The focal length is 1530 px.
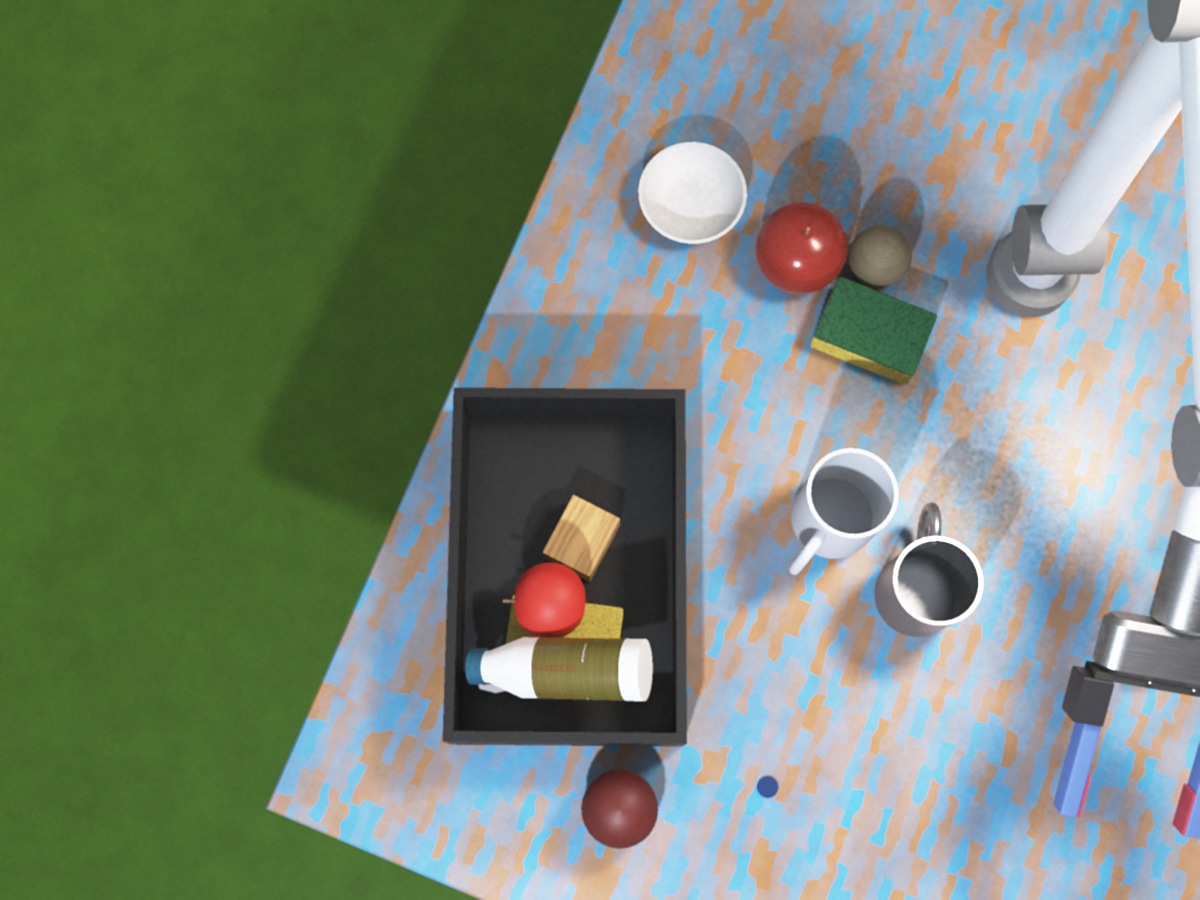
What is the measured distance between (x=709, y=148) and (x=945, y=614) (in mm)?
476

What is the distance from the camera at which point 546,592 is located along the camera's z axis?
4.102 ft

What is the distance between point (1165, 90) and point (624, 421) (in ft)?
1.781

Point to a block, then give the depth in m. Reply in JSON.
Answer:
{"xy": [581, 537], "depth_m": 1.324}

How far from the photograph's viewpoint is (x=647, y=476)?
4.495ft

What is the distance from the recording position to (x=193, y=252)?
2.335 meters

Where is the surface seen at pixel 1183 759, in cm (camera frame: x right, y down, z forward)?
(50.3, 26.7, 131.5)

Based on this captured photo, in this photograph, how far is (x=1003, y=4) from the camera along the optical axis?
147.6 centimetres

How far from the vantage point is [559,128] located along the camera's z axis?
2.378 metres

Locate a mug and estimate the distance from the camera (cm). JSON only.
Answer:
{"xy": [843, 504], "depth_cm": 136.3}

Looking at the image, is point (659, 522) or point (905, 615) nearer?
point (905, 615)

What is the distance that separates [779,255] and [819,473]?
197mm

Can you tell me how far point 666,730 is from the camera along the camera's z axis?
1320 mm

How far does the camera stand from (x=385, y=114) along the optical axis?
2384mm

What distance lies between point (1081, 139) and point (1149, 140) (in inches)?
13.52

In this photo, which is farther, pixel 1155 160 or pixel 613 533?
pixel 1155 160

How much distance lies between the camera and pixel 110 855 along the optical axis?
7.007ft

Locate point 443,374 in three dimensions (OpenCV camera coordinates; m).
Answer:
(-0.235, -0.113, 2.290)
